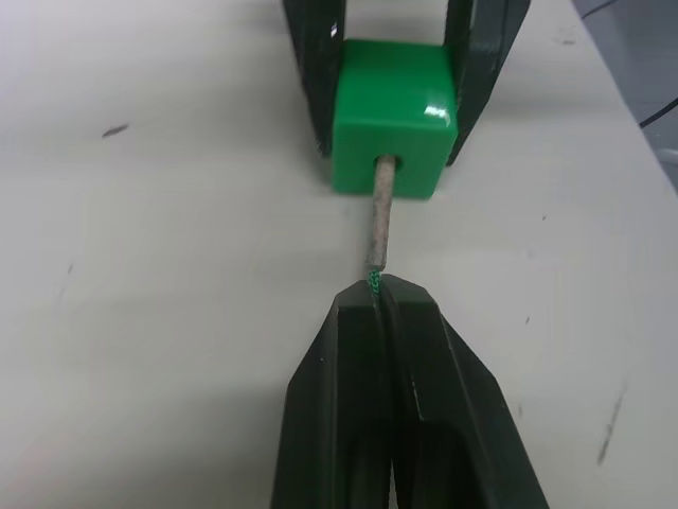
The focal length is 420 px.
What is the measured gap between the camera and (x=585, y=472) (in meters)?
0.083

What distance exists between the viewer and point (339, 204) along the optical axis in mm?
113

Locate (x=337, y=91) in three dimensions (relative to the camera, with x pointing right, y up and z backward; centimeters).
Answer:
(-0.1, 3.7, -9.5)

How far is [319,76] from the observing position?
0.313 ft

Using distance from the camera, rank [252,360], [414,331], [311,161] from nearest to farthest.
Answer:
[414,331] < [252,360] < [311,161]

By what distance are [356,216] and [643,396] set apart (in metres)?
0.078

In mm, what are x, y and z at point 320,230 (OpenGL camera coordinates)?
(-5, 6, -109)

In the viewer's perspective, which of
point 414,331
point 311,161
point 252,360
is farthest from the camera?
point 311,161

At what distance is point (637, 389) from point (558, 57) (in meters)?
0.116

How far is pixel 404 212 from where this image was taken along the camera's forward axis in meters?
0.112

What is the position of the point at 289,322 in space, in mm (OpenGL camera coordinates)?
(-11, -16, -96)

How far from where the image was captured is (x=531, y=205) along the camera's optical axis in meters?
0.114

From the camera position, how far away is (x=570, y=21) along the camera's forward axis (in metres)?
0.158

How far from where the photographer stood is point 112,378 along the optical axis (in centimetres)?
9.0

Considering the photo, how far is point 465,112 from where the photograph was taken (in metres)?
0.099

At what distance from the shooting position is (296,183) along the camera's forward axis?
0.380 feet

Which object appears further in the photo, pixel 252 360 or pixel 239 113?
pixel 239 113

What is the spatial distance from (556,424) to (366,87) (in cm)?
8.5

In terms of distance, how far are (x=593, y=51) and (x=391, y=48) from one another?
0.097m

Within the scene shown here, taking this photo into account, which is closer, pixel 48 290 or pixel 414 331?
pixel 414 331

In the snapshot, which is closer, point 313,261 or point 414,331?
point 414,331

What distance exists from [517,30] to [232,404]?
0.103 metres
